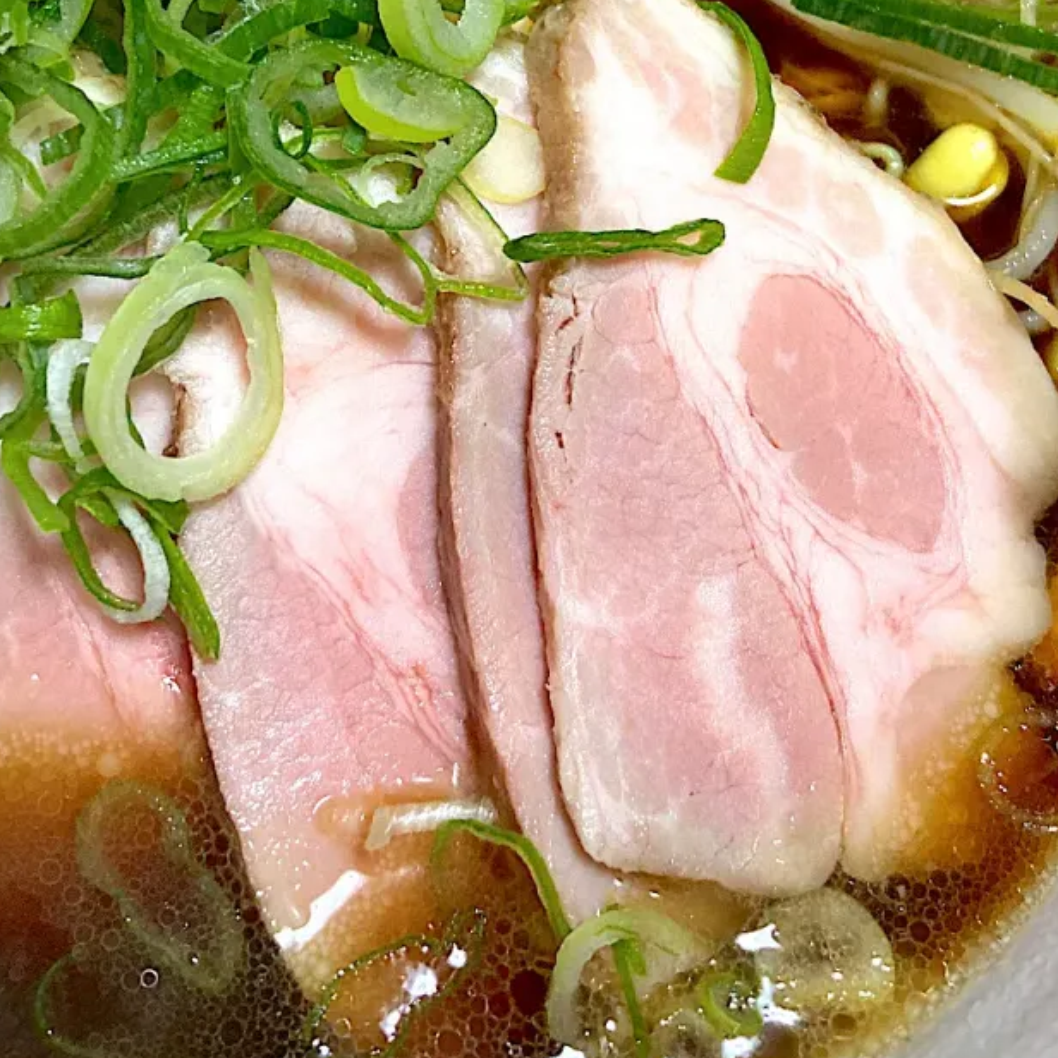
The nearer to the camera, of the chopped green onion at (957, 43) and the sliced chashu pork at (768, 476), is the sliced chashu pork.
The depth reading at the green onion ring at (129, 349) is 174mm.
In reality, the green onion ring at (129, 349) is 17mm wide.
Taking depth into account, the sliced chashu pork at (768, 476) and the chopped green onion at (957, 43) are 57mm apart.
